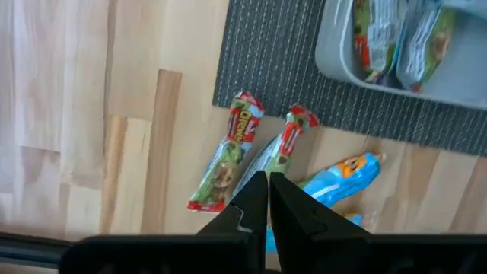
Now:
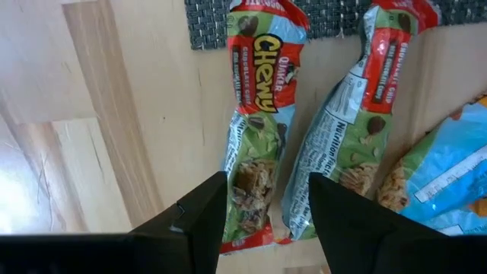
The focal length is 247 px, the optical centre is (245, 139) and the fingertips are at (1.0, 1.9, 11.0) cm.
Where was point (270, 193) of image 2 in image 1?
[230, 180]
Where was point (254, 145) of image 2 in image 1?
[228, 155]
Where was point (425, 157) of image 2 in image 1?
[307, 184]
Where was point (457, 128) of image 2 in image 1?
[324, 174]
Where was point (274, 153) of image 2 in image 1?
[236, 161]
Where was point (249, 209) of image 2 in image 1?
[218, 186]
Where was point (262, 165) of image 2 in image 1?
[229, 165]
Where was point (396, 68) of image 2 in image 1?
[293, 139]
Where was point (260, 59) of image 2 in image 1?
[241, 119]
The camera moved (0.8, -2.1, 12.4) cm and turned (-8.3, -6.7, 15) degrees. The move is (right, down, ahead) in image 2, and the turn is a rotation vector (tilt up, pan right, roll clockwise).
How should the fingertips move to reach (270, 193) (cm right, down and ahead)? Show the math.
In image 1: (230, 180)
Lens distortion: small
Without the rotation = (230, 180) rotated by (8.3, 6.7, -15) degrees = (265, 143)
Parallax in y = 143 − 193 = -50 px
Pixels from centre = 143 − 139 = 4 px
Depth = (focal length × move down − pixels from centre × move ahead) ÷ parallax = (247 × (-2.1) − 4 × 12.4) ÷ (-50) = (-518.7 − 49.6) ÷ (-50) = -568.3 ÷ (-50) = 11.4 cm
Right of the camera = (x − centre x) × depth ÷ focal length = (270 − 245) × 11.4 ÷ 247 = 1.2 cm
Down from the camera = (y − centre y) × depth ÷ focal length = (193 − 139) × 11.4 ÷ 247 = 2.5 cm
Offset = (right, down, depth) − fingertips = (1.2, 2.5, 11.4) − (1.0, 1.9, 11.0) = (0.2, 0.6, 0.4) cm
Would the fingertips close on that exact spot? yes
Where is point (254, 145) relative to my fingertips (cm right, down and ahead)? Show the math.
In image 1: (228, 155)
Lens distortion: small
Without the rotation = (228, 155) rotated by (8.3, 6.7, -15) degrees = (257, 120)
Parallax in y = 120 − 145 = -25 px
Pixels from centre = 120 − 139 = -19 px
Depth = (focal length × move down − pixels from centre × move ahead) ÷ parallax = (247 × (-2.1) − (-19) × 12.4) ÷ (-25) = (-518.7 − (-235.6)) ÷ (-25) = -283.1 ÷ (-25) = 11.3 cm
Right of the camera = (x − centre x) × depth ÷ focal length = (254 − 245) × 11.3 ÷ 247 = 0.4 cm
Down from the camera = (y − centre y) × depth ÷ focal length = (145 − 139) × 11.3 ÷ 247 = 0.3 cm
Offset = (right, down, depth) − fingertips = (0.4, 0.3, 11.3) − (1.0, 1.9, 11.0) = (-0.6, -1.6, 0.3) cm
Would the fingertips close on that exact spot? maybe
